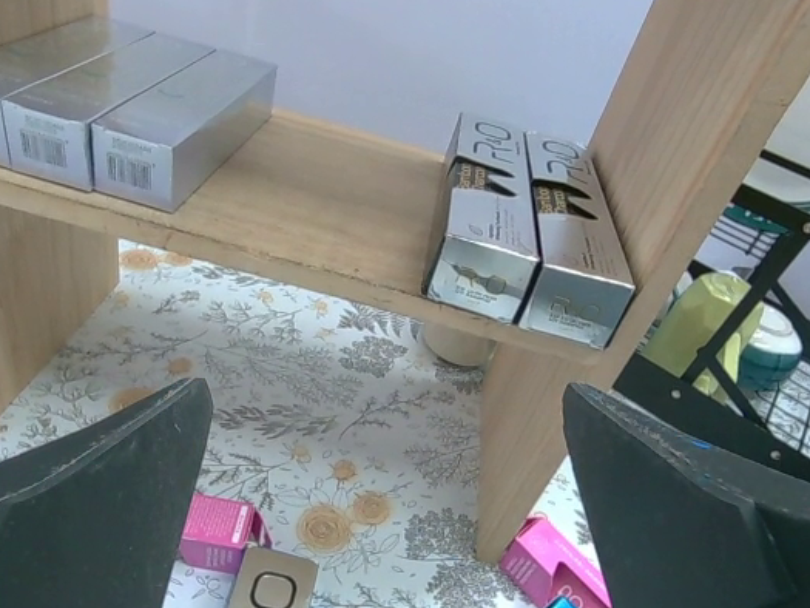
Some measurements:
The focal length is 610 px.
<question>To push the silver toothpaste carton at x=51, y=114 off the nearer of the photo's left and right edges, which side of it do I poke, left or right?</question>
<answer>right</answer>
<question>If this photo were mirrored side-to-side, on which side of centre would the silver toothpaste carton at x=51, y=114 be: left or right?</question>
<answer>right</answer>
